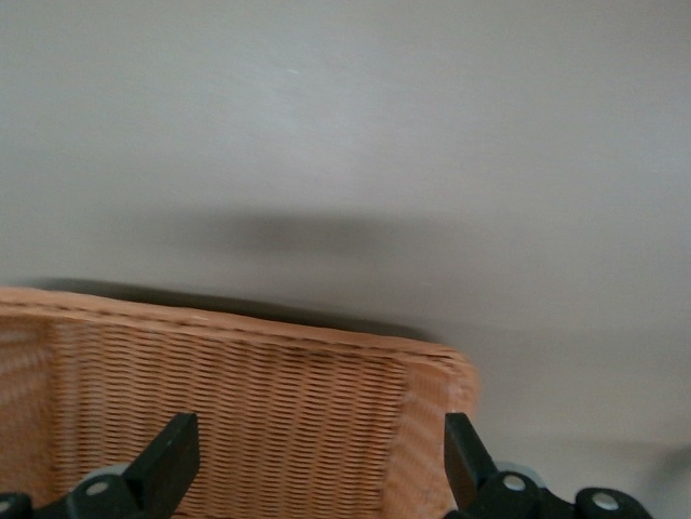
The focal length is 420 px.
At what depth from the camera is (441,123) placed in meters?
0.30

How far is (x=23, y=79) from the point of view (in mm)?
275

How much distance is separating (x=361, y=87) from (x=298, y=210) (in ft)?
0.32

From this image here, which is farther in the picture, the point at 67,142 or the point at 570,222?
the point at 570,222

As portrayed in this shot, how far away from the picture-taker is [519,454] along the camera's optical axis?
0.38 meters

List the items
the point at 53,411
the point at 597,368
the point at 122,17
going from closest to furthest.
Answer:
the point at 122,17, the point at 53,411, the point at 597,368

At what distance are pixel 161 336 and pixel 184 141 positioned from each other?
0.479ft

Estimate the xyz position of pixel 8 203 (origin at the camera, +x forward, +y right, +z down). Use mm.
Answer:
(292, -240, -42)

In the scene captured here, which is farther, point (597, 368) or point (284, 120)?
point (597, 368)

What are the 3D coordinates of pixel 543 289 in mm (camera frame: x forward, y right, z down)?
(340, 159, 20)

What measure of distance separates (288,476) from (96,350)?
186 mm

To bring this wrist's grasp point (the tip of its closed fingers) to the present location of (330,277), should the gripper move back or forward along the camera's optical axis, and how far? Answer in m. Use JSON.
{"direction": "forward", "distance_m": 0.159}

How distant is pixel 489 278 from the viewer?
334 mm

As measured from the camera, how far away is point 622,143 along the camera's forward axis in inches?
12.49

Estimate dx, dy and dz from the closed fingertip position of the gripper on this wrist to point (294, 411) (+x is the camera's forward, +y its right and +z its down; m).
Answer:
(0.178, -0.034, 0.058)

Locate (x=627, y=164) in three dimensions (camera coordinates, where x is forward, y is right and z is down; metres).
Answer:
(0.322, 0.216, -0.077)

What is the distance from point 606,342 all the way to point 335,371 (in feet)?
0.77

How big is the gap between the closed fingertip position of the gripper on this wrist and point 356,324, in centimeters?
17.2

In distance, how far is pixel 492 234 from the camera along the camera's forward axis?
326 millimetres

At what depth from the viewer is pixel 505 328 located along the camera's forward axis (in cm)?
34.6

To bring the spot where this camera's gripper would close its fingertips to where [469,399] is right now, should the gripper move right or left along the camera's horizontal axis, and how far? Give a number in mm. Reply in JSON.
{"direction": "right", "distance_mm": 94}

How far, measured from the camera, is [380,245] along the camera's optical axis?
0.32 m

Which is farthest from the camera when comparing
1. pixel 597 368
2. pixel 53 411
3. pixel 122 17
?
pixel 597 368

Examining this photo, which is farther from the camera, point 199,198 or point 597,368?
point 597,368

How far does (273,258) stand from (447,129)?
0.525ft

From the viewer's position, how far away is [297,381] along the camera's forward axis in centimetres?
33.5

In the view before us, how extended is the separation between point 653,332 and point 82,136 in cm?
47.6
